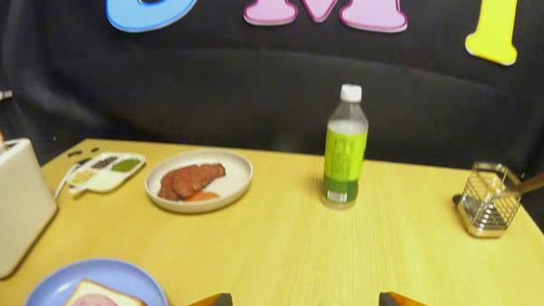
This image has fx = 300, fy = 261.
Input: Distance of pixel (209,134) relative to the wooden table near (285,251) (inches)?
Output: 19.0
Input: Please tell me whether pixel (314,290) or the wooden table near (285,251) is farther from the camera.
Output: wooden table near (285,251)
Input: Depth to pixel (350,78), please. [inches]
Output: 25.2
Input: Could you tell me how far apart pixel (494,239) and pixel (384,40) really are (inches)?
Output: 20.1
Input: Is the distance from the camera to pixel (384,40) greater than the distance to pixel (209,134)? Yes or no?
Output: No.
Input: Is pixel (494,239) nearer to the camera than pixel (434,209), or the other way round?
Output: pixel (494,239)
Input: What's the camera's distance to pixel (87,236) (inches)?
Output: 16.0
